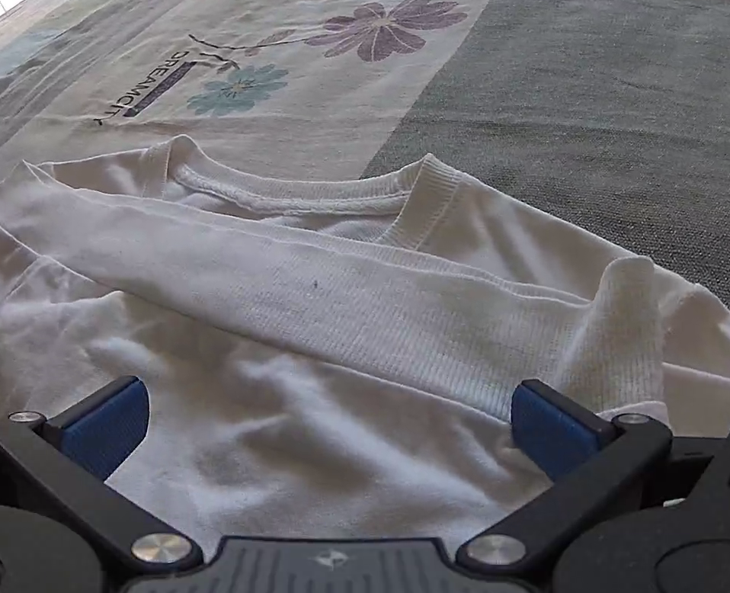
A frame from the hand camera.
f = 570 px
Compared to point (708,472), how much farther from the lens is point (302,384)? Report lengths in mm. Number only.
92
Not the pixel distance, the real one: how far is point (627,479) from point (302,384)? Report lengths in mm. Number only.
107
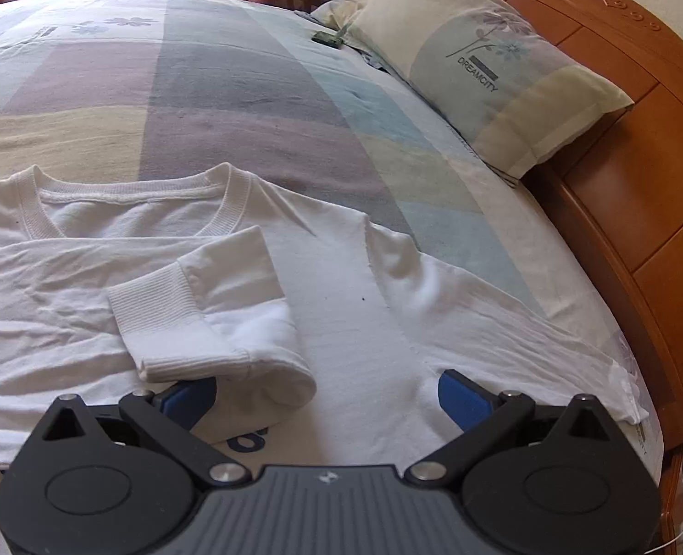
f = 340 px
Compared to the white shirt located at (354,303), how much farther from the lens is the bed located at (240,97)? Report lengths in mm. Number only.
117
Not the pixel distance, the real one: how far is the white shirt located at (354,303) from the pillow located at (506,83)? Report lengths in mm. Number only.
573
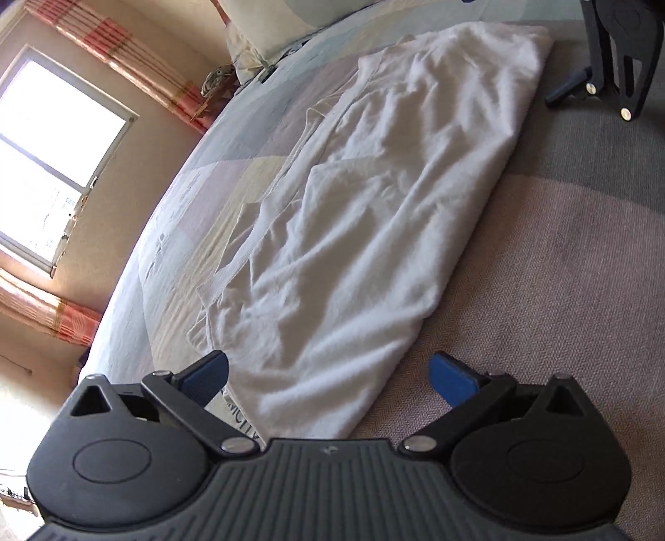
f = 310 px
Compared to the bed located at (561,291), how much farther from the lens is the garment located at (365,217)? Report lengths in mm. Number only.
109
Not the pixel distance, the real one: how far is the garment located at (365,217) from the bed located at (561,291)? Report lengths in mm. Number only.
145
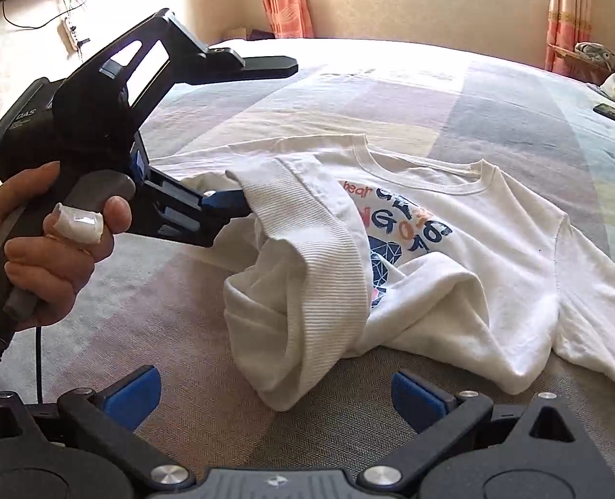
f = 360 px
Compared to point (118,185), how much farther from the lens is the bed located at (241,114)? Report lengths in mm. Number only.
432
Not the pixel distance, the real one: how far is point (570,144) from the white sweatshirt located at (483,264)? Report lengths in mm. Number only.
409
